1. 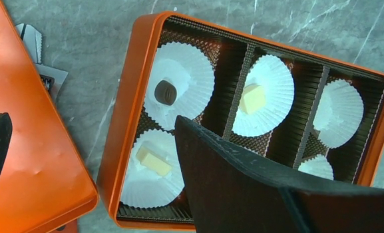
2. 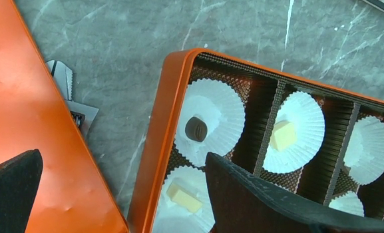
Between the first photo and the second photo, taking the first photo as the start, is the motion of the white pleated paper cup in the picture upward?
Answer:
no
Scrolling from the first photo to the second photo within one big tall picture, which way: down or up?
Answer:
up
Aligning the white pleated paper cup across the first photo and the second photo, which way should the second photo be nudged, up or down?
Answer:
up
